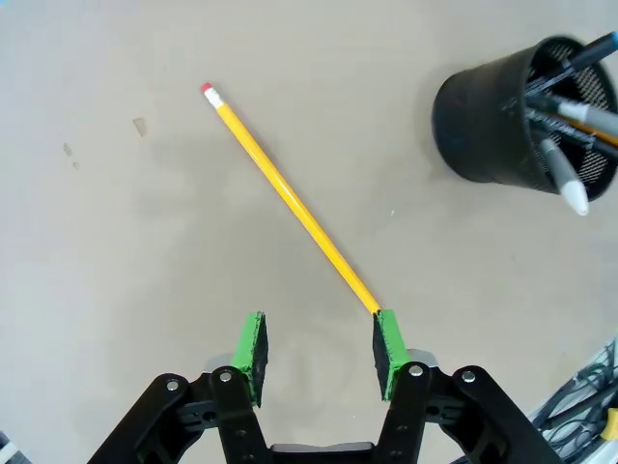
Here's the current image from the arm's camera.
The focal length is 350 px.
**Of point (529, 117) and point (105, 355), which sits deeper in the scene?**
point (105, 355)

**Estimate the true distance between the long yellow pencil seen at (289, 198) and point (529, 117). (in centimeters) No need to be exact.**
approximately 15 centimeters

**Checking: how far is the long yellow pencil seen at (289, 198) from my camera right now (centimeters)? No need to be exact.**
approximately 21 centimeters

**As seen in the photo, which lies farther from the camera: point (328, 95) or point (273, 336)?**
point (273, 336)

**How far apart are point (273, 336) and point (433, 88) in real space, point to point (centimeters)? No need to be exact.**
approximately 20 centimeters

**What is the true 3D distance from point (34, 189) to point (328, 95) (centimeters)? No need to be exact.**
approximately 21 centimeters

